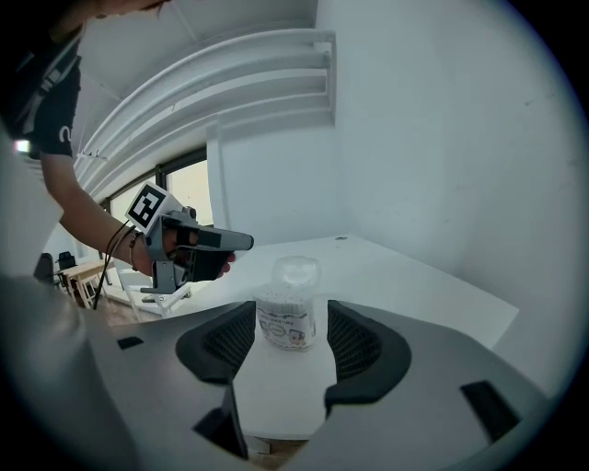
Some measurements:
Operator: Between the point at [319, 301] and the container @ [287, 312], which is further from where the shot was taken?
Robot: point at [319, 301]
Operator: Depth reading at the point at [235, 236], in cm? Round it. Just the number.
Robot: 19
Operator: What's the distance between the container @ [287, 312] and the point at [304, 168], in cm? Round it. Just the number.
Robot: 102
